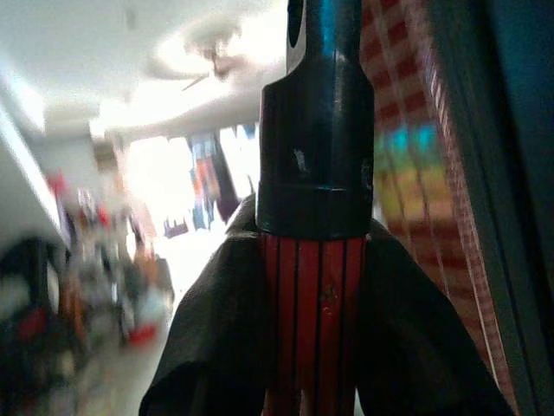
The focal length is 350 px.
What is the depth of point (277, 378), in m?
0.070
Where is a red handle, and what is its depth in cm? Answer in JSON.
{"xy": [312, 275], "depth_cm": 6.4}
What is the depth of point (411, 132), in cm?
50.5
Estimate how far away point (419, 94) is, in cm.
47.9
